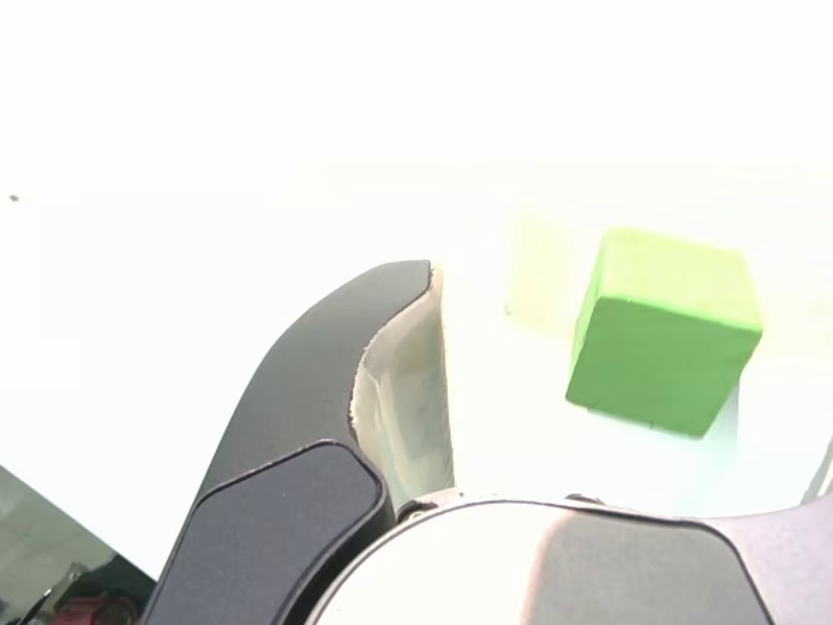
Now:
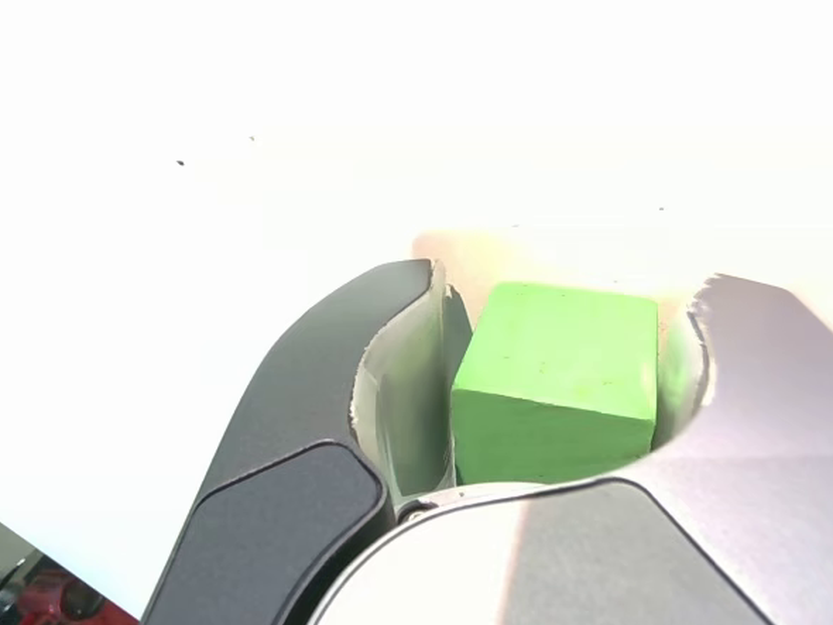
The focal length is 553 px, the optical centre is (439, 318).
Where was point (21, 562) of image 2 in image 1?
[48, 592]
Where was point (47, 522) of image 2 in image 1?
[125, 516]
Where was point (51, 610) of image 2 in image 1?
out of view
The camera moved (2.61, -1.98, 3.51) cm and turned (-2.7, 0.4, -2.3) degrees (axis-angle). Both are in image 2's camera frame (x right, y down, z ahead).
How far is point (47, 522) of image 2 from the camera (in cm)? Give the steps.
Match in image 1: (125, 516)
Lens distortion: small
Without the rotation = (125, 516) rotated by (2.7, -0.4, 2.3) degrees = (118, 475)
Parallax in x = 118 - 47 = 71 px
Pixels from centre = 118 - 439 = -321 px
Depth = (focal length * move right - pixels from centre * move ahead) / parallax = (553 * 2.61 - (-321) * 3.51) / 71 = (1443.33 - (-1126.71)) / 71 = 2570.04 / 71 = 36.2 cm
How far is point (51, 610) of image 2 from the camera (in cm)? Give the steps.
Match in image 1: out of view, so can't triangulate
Depth by eye: about 124.7 cm
